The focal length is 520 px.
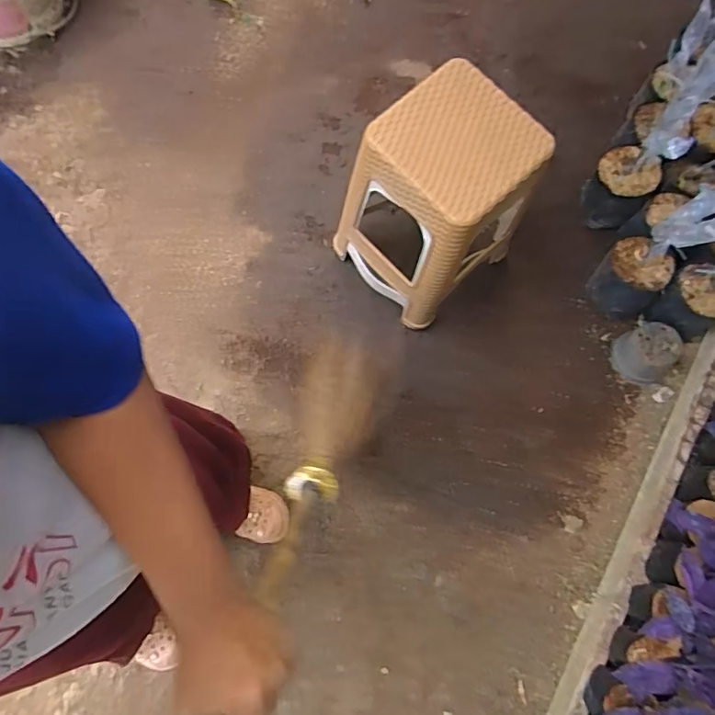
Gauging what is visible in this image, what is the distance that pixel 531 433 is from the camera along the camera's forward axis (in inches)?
52.29

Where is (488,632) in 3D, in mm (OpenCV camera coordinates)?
(297, 624, 1172)

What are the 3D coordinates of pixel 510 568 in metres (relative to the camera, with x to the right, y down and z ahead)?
(0.361, 0.497, 1.217)

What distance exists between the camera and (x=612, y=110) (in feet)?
4.697

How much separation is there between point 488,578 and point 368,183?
933 millimetres

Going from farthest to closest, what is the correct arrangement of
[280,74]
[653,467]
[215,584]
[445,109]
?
1. [280,74]
2. [653,467]
3. [445,109]
4. [215,584]

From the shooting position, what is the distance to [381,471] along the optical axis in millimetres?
1265

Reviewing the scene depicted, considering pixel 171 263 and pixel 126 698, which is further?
pixel 171 263

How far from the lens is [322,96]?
1577 mm

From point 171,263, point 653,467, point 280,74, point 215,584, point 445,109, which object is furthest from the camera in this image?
point 280,74

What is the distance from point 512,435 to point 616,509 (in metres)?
0.296

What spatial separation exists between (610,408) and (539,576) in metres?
0.459

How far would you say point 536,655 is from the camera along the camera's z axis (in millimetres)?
1156

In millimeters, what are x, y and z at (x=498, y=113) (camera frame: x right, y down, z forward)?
(271, -468, 991)

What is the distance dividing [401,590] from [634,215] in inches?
43.93

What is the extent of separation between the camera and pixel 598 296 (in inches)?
54.09

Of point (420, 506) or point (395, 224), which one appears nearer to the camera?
point (420, 506)

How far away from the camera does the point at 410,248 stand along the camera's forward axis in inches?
58.93

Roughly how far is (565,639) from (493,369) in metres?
0.652

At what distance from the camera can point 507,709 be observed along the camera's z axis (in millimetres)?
1139

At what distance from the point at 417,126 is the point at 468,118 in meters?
0.099

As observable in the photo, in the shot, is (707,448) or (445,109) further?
(707,448)

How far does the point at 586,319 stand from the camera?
1396 millimetres
